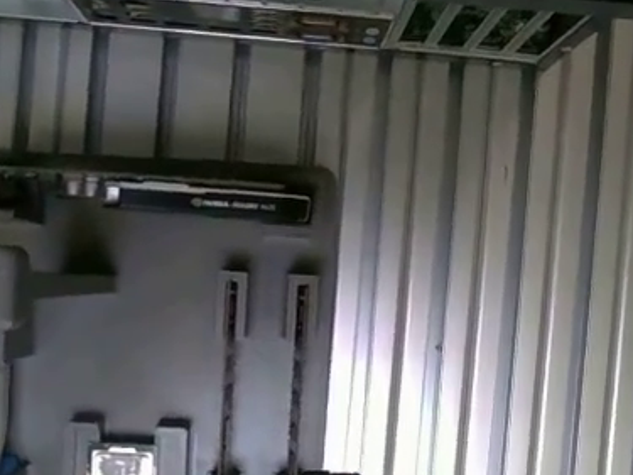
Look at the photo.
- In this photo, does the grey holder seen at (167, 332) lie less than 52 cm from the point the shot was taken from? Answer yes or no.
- yes
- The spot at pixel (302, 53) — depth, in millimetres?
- 372 mm
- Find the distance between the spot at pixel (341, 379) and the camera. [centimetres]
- 36.4 cm
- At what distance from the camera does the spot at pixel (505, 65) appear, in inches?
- 14.8 in
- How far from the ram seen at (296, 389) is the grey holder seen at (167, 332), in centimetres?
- 7.6 cm
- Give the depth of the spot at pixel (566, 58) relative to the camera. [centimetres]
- 37.9 cm
